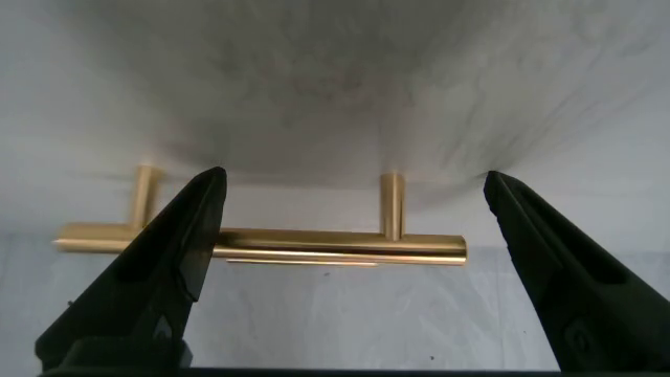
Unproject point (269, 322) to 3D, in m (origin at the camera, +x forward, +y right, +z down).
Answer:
(0.516, -0.097, 0.204)

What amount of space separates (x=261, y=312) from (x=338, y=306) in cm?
11.8

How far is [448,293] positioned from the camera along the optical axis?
1.735 ft

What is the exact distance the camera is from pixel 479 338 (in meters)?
0.514

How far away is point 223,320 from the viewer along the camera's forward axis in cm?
51.7

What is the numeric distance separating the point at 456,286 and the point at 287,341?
27.3 centimetres

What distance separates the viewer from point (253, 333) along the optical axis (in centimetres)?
51.3

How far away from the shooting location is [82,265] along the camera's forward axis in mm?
542

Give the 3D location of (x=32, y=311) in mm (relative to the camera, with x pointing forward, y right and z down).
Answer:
(525, -464, 192)

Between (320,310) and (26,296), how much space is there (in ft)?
1.505

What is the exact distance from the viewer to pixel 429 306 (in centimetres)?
52.4

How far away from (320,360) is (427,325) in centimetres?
16.8

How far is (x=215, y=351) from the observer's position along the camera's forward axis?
0.507 m

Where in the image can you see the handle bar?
[262, 246]

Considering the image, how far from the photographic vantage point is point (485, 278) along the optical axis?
0.537 m
